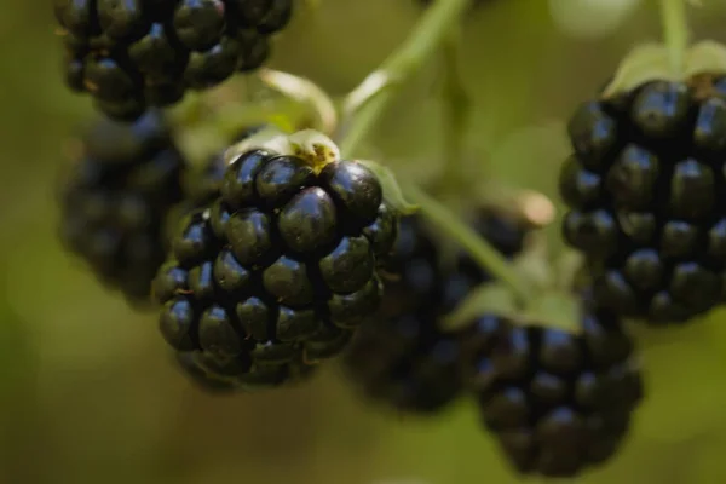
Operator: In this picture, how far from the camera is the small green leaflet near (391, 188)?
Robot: 6.1 in
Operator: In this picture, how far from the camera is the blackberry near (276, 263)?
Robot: 5.8 in
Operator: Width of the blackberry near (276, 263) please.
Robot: 0.7 in
